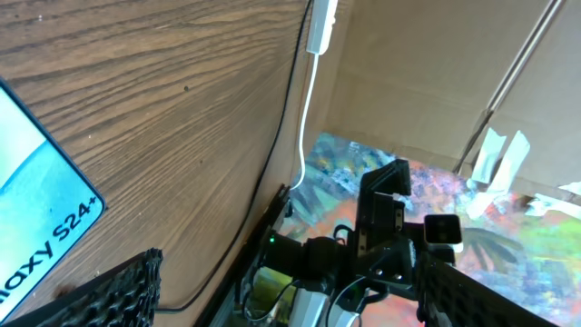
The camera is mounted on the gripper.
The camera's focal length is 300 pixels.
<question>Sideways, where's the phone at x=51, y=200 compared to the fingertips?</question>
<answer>About 10.7 cm to the left, I think.</answer>
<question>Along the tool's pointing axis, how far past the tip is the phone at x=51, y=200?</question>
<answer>Around 3.9 cm forward.</answer>
